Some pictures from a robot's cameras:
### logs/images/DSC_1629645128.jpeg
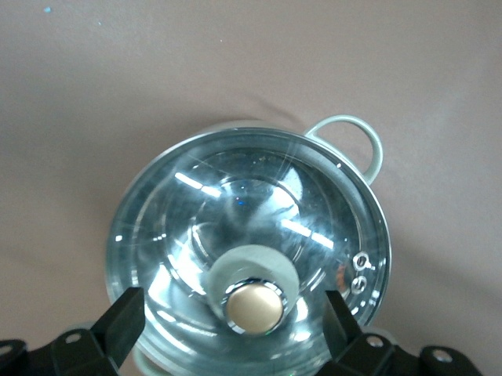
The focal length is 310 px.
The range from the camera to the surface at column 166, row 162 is 9 inches.
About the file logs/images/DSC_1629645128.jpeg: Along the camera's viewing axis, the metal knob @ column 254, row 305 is 8 inches out.
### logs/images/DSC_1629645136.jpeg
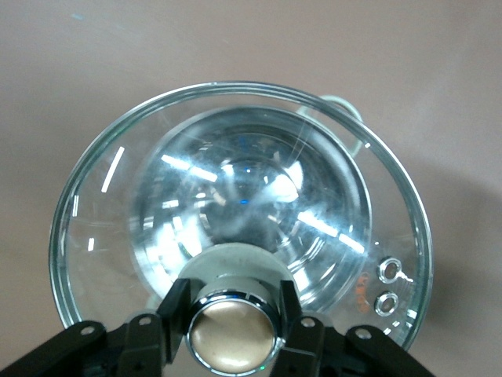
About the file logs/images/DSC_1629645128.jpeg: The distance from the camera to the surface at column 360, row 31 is 14 inches.
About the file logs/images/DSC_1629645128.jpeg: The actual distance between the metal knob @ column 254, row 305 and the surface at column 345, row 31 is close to 12 inches.
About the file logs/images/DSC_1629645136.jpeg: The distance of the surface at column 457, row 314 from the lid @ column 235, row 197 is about 18 inches.
